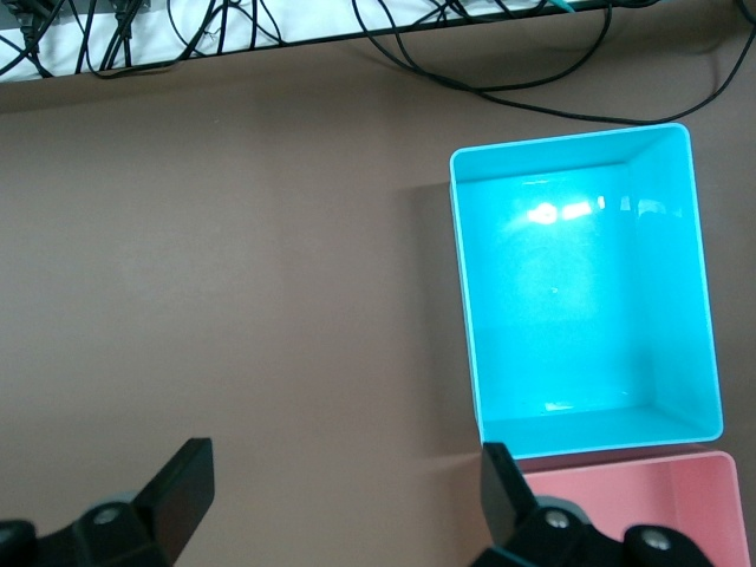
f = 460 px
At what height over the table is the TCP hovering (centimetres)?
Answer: The tips are 40.5 cm up.
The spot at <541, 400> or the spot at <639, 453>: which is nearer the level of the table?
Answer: The spot at <541, 400> is lower.
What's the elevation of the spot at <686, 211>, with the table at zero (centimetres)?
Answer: Its height is 8.8 cm.
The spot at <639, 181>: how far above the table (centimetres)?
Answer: It's 1.6 cm up.
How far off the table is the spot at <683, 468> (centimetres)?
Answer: Its height is 2.6 cm.
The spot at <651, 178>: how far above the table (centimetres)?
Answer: Its height is 3.9 cm.
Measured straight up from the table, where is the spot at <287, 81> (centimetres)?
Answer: Its height is 0.0 cm.
